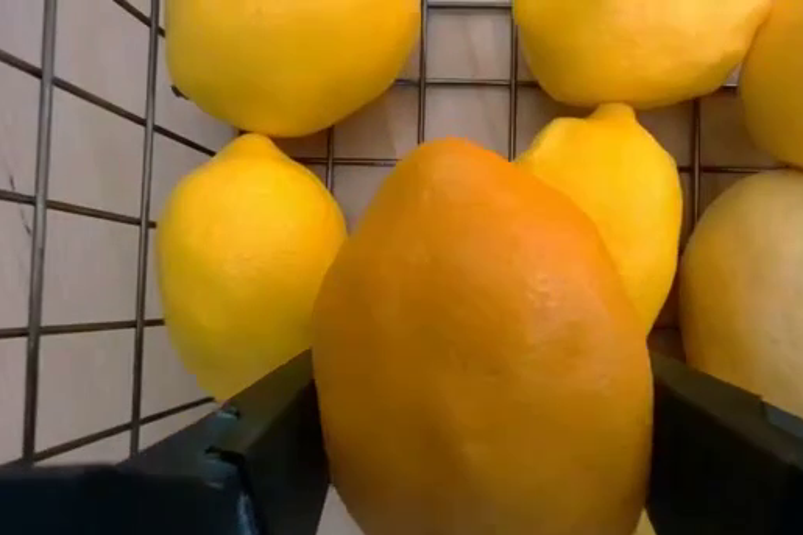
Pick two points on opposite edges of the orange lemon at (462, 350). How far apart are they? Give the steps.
True size ≈ 5.3 cm
Edge pixels: (312, 350), (647, 350)
Size in the image = 647 − 312 = 335 px
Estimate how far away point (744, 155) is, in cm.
15.4
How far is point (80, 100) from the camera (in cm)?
15.7
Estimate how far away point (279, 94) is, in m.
0.123
